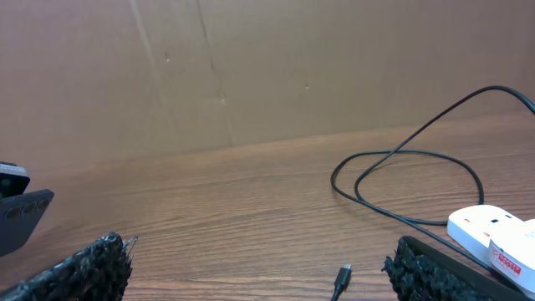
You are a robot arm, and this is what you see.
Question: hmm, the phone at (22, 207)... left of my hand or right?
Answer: left

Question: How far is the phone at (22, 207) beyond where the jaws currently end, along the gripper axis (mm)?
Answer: 143

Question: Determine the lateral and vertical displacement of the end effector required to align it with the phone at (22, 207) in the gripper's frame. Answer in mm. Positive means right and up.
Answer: [-239, -91]

